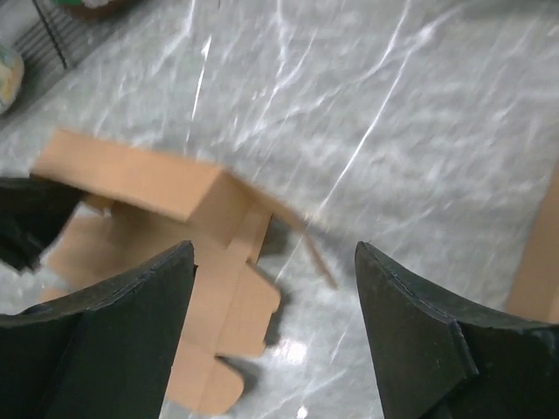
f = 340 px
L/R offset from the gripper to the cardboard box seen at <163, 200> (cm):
8.3 left
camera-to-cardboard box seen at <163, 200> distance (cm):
24.6
